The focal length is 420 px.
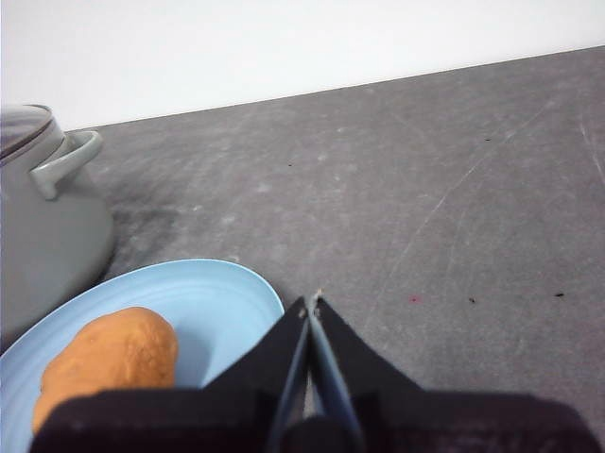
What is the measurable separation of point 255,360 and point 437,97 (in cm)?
58.0

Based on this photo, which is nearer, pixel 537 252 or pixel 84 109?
pixel 537 252

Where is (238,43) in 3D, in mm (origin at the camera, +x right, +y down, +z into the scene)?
(-119, -303, 714)

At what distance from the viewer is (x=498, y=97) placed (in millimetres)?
549

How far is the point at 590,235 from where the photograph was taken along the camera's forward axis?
1.003 ft

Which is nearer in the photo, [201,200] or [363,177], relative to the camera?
[363,177]

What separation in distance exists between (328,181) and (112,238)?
0.22 m

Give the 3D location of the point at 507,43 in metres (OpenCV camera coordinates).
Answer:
(0.301, -0.277, 0.654)

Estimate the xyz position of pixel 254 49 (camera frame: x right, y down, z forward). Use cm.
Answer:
(-9.3, -29.5, 71.6)

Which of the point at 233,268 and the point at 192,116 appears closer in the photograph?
the point at 233,268

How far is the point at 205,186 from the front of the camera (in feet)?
1.69

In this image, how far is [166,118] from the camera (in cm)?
79.3

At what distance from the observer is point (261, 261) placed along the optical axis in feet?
1.20

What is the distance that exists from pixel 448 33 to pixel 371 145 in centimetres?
28.4

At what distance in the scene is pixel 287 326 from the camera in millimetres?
107

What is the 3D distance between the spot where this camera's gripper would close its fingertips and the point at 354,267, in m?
0.20

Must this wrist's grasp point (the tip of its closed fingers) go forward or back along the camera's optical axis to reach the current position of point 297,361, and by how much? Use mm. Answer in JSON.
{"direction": "back", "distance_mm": 37}

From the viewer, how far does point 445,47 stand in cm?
67.1

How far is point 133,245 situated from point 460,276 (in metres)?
0.31

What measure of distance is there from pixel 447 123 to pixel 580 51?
29.6 centimetres

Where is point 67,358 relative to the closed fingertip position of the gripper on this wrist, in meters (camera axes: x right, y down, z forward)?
(-0.127, 0.044, 0.091)

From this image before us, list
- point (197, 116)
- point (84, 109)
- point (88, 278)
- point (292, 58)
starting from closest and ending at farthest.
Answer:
1. point (88, 278)
2. point (292, 58)
3. point (197, 116)
4. point (84, 109)

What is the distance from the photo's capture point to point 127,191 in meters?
0.55

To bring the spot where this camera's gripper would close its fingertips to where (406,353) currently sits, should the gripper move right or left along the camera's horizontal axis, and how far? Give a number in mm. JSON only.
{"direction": "right", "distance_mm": 58}

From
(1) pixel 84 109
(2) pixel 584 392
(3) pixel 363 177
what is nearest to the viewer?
(2) pixel 584 392

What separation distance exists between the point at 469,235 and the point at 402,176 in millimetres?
118

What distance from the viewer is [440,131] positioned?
0.50 m
